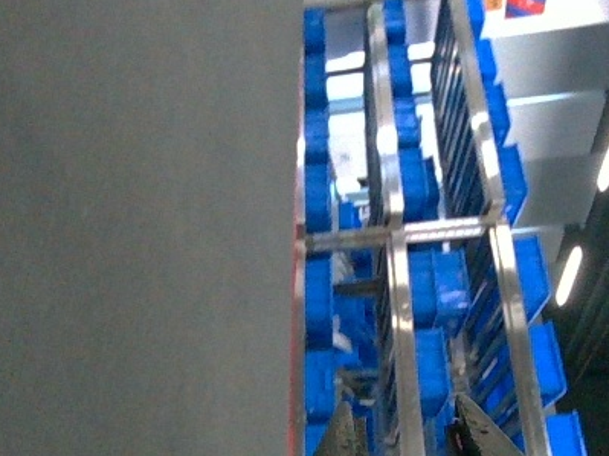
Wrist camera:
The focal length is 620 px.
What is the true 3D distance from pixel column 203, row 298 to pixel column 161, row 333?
roughly 96mm
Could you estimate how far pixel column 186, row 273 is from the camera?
roughly 463mm
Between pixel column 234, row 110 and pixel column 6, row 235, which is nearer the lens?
pixel column 6, row 235
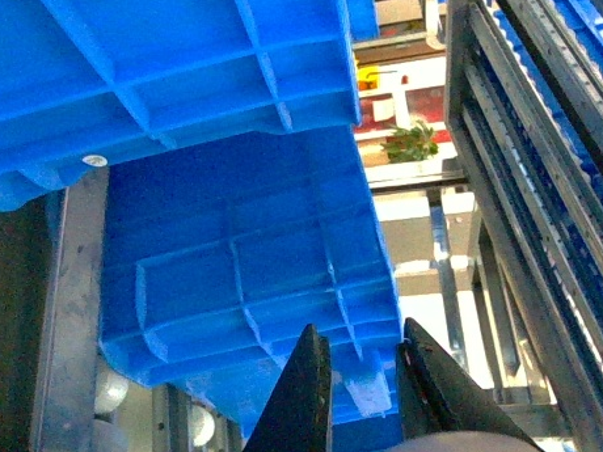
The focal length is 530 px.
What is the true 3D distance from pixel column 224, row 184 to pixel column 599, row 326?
roughly 713mm
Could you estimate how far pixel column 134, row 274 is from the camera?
roughly 284mm
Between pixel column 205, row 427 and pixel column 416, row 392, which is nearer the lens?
pixel column 416, row 392
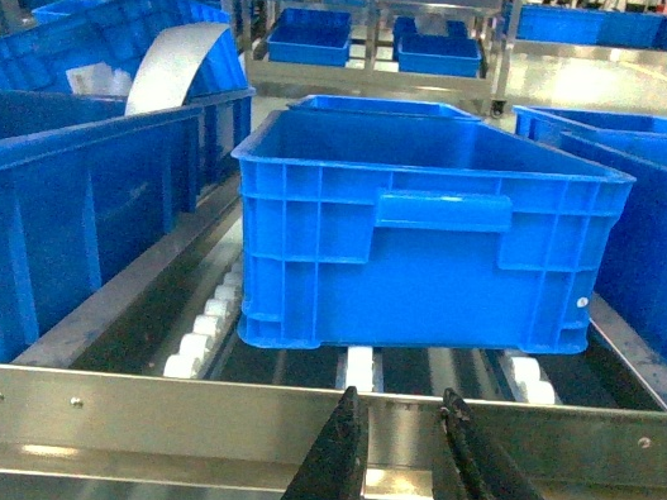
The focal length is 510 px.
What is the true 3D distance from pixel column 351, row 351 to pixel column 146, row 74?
roughly 516mm
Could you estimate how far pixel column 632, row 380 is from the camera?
roughly 389mm
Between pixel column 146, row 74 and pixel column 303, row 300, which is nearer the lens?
pixel column 303, row 300
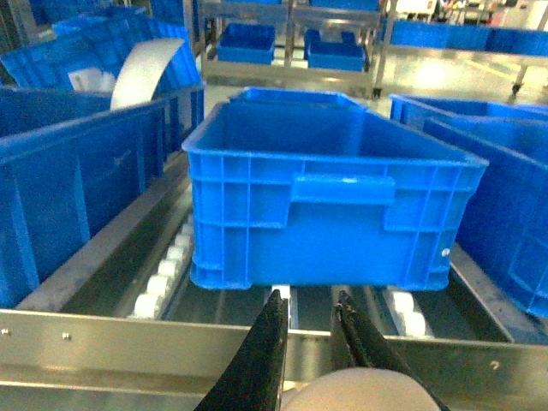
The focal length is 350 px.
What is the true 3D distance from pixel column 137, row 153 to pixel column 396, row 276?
roughly 467mm
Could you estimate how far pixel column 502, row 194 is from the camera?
roughly 429mm
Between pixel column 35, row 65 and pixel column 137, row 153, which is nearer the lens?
pixel column 137, row 153
